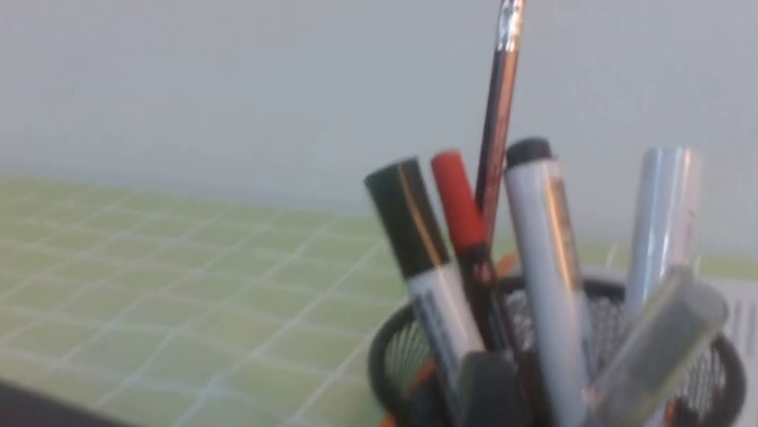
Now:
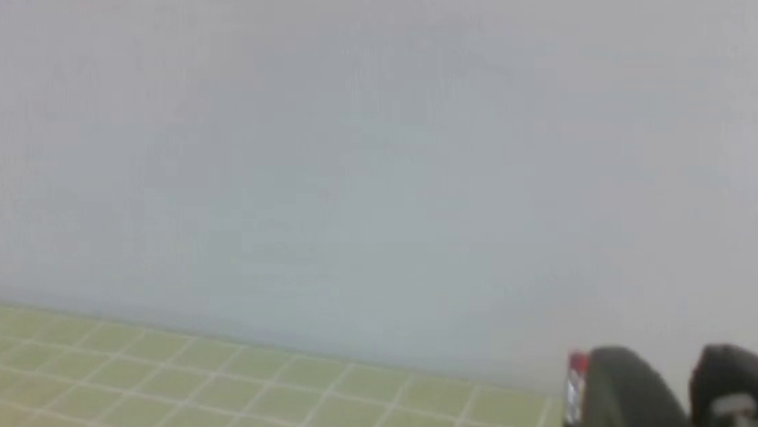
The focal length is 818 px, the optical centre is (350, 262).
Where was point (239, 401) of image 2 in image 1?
[229, 240]
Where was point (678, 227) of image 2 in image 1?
[673, 50]
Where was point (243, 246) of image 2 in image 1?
[239, 98]
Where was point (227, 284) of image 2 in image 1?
[221, 141]
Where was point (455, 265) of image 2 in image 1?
[450, 106]
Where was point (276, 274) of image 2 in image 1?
[271, 126]
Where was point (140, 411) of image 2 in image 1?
[130, 246]
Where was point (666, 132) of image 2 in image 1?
out of view
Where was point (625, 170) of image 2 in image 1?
out of view
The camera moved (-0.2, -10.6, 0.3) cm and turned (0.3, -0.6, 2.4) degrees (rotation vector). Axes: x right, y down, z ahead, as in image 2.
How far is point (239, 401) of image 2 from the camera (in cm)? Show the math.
Match in image 1: (229, 240)
Lens distortion: small
Corrected for the turn = (229, 240) rotated by (-0.3, 0.6, -2.4) degrees = (237, 249)
Shift in y = 249 − 401 = -152 px
Pixels from centre = 249 − 262 = -13 px
Depth = (focal length × move down − pixels from centre × move ahead) ÷ shift = (818 × (-10.6) − (-13) × 0.3) ÷ (-152) = (-8670.8 − (-3.9)) ÷ (-152) = -8666.9 ÷ (-152) = 57.0 cm
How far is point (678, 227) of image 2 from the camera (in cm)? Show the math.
Match in image 1: (673, 50)
Lens distortion: small
Corrected for the turn = (673, 50) rotated by (-0.3, 0.6, -2.4) degrees = (673, 40)
Shift in y = 40 − 227 = -187 px
Pixels from centre = 40 − 262 = -222 px
Depth = (focal length × move down − pixels from centre × move ahead) ÷ shift = (818 × (-10.6) − (-222) × 0.3) ÷ (-187) = (-8670.8 − (-66.6)) ÷ (-187) = -8604.2 ÷ (-187) = 46.0 cm
